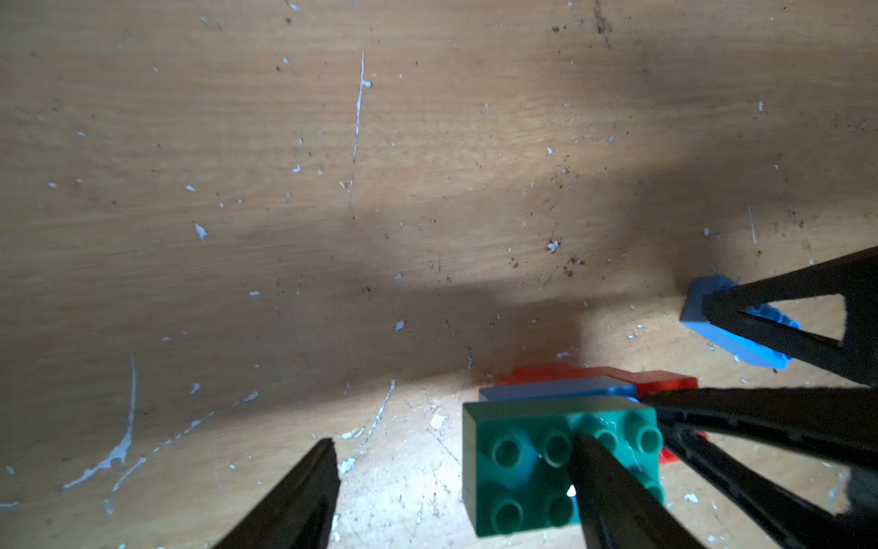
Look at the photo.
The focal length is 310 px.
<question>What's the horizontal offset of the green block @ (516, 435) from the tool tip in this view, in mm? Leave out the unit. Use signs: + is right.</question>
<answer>+19</answer>
